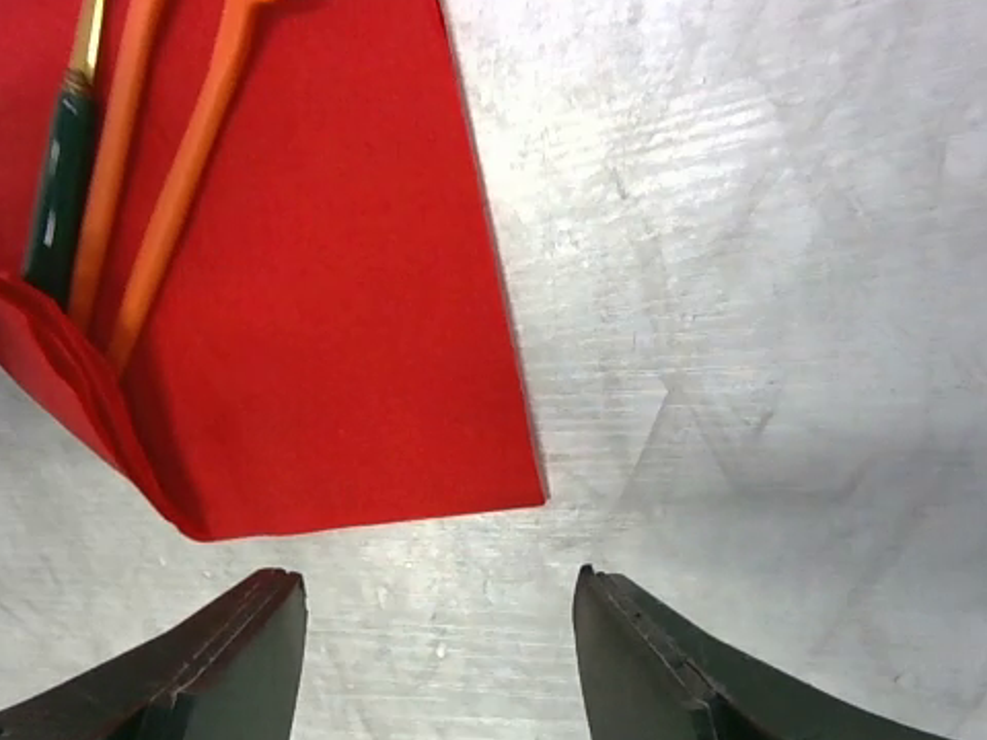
> From the tips of the fingers, how far is it to the red napkin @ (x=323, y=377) (millimeters)? Digits only.
83
> side-to-side offset of the gold shaft from fingertips
In millimeters, please. Digits only. Count left as positive.
+91
